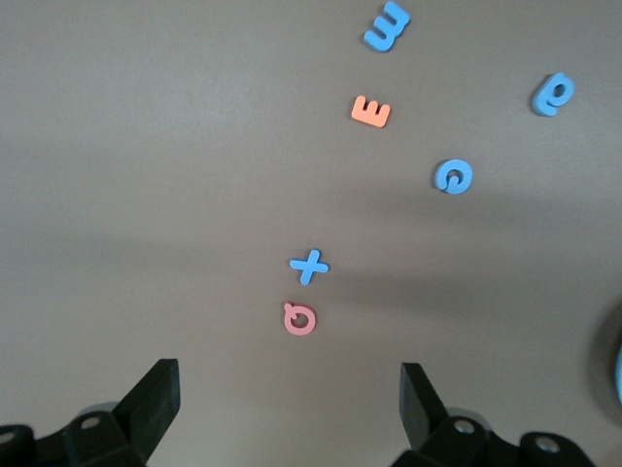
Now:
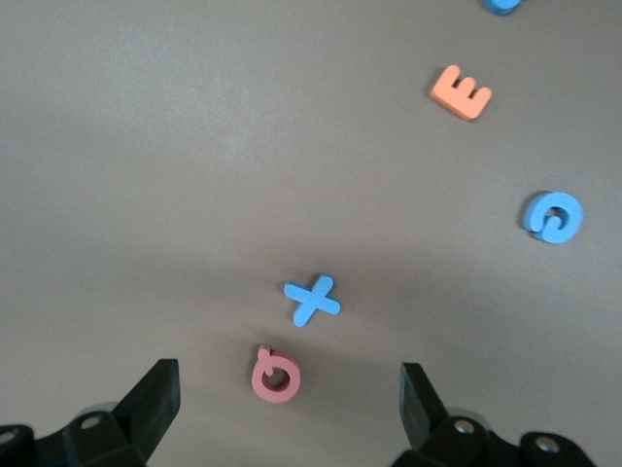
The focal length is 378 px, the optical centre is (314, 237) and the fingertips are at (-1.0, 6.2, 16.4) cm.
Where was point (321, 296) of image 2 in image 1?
[314, 263]
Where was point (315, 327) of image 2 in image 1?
[315, 283]
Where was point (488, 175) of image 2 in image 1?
[403, 159]
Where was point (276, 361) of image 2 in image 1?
[297, 309]
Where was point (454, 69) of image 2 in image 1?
[361, 98]
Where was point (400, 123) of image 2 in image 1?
[336, 139]
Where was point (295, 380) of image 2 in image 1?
[312, 319]
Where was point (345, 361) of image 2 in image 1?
[341, 300]
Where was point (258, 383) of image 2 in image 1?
[289, 325]
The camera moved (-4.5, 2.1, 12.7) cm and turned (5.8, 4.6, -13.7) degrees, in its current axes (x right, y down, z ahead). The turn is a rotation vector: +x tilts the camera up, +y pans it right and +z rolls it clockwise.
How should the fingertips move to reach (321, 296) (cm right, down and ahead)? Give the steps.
Same point in image 1: (314, 263)
Lens distortion: small
Corrected for the turn = (314, 263) rotated by (-5.8, -4.6, 13.7) degrees = (273, 297)
Shift in x = 273 - 321 = -48 px
Pixels from centre = 273 - 314 = -41 px
Depth = (focal length × move right - pixels from centre × move ahead) / shift = (378 × (-4.5) - (-41) × 12.7) / (-48) = (-1701 - (-520.7)) / (-48) = -1180.3 / (-48) = 24.6 cm
Right of the camera = (x - centre x) × depth / focal length = (321 - 314) × 24.6 / 378 = 0.5 cm
Down from the camera = (y - centre y) × depth / focal length = (296 - 237) × 24.6 / 378 = 3.8 cm
From the fingertips = (right, down, depth) - fingertips = (0.5, 3.8, 24.6) - (-1.0, 6.2, 16.4) = (1.5, -2.4, 8.2) cm
Between the fingers? no
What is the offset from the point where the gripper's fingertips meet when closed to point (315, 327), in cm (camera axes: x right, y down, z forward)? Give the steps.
Same point in image 1: (315, 283)
Lens distortion: small
Corrected for the turn = (315, 283) rotated by (-5.8, -4.6, 13.7) degrees = (269, 318)
Shift in x = 269 - 315 = -46 px
Pixels from centre = 269 - 314 = -45 px
Depth = (focal length × move right - pixels from centre × move ahead) / shift = (378 × (-4.5) - (-45) × 12.7) / (-46) = (-1701 - (-571.5)) / (-46) = -1129.5 / (-46) = 24.6 cm
Right of the camera = (x - centre x) × depth / focal length = (315 - 314) × 24.6 / 378 = 0.1 cm
Down from the camera = (y - centre y) × depth / focal length = (327 - 237) × 24.6 / 378 = 5.9 cm
From the fingertips = (right, down, depth) - fingertips = (0.1, 5.9, 24.6) - (-1.0, 6.2, 16.4) = (1.1, -0.3, 8.2) cm
Between the fingers? no
